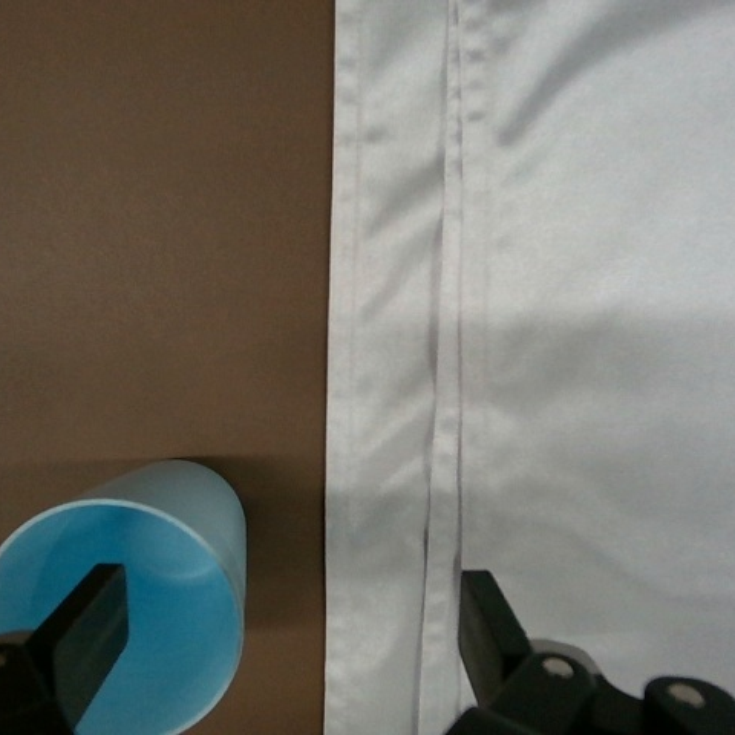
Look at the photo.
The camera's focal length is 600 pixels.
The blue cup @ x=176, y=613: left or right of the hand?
My answer: left.
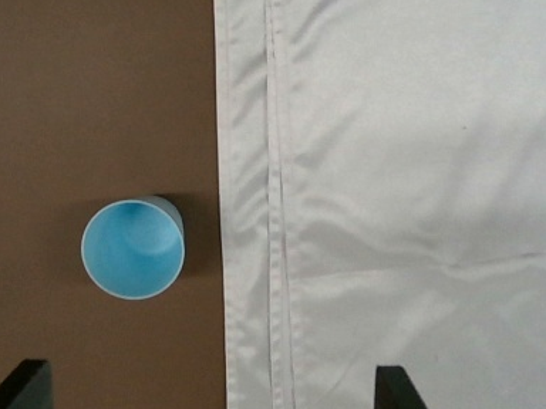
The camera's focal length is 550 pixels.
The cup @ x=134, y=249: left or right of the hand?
My answer: left.
